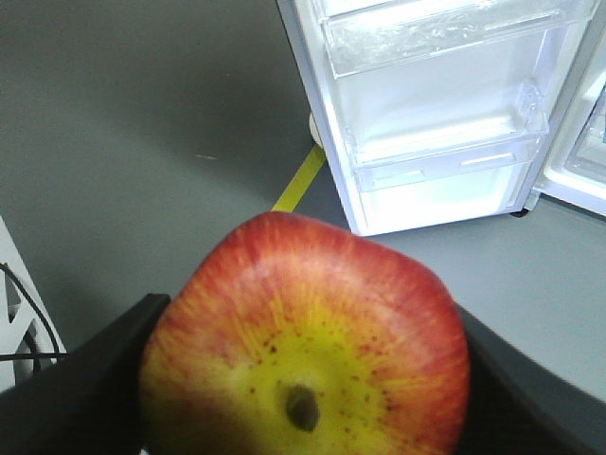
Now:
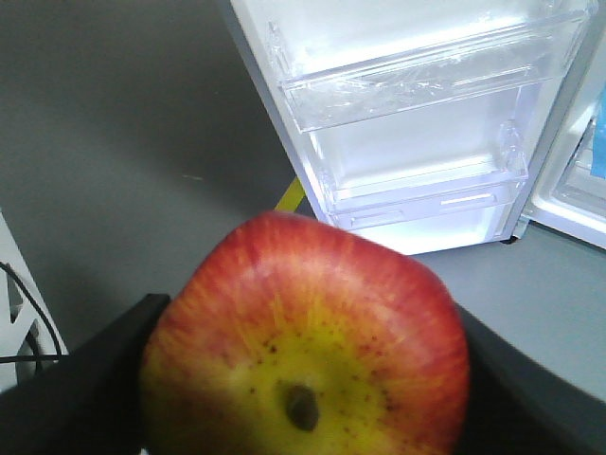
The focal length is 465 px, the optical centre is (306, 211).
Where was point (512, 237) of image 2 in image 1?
[524, 209]
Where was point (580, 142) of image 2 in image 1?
[594, 110]
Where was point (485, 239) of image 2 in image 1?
[498, 209]
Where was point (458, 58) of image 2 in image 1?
[488, 4]
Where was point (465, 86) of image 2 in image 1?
[495, 30]
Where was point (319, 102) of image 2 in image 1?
[356, 44]
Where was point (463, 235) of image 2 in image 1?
[477, 203]
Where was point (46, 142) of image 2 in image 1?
[59, 125]
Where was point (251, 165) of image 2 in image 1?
[264, 145]
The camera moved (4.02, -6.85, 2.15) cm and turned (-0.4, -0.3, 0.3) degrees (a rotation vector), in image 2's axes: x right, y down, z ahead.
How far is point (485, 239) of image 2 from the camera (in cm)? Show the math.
Match in image 1: (498, 209)
Lens distortion: small
With the camera's turn undone = (498, 209) rotated by (0.4, 0.3, -0.3) degrees = (501, 205)
Shift in y = 205 − 239 = -34 px
Pixels from centre = 205 − 211 = -6 px
Depth = (focal length × move down − pixels from centre × move ahead) / shift = (465 × (-6.85) − (-6) × 2.15) / (-34) = (-3185.25 − (-12.9)) / (-34) = -3172.35 / (-34) = 93.3 cm
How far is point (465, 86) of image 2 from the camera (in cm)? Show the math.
Match in image 1: (495, 30)
Lens distortion: small
With the camera's turn undone = (495, 30) rotated by (0.4, 0.3, -0.3) degrees = (497, 25)
Shift in y = 25 − 86 = -61 px
Pixels from centre = 25 − 211 = -186 px
Depth = (focal length × move down − pixels from centre × move ahead) / shift = (465 × (-6.85) − (-186) × 2.15) / (-61) = (-3185.25 − (-399.9)) / (-61) = -2785.35 / (-61) = 45.7 cm
